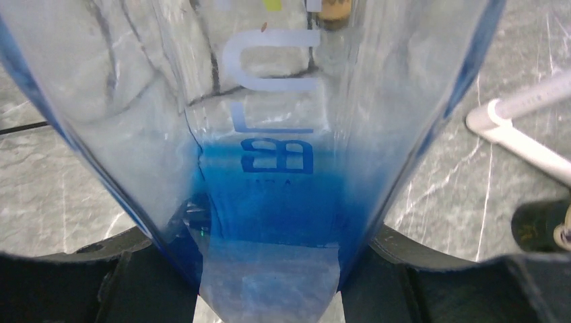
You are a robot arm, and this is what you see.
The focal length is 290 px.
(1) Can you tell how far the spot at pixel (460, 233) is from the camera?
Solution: 14.2 inches
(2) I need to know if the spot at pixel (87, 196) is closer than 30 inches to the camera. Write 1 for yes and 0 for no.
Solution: 1
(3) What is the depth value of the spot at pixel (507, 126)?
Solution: 14.2 inches
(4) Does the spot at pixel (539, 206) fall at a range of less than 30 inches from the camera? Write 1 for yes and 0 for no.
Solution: 1
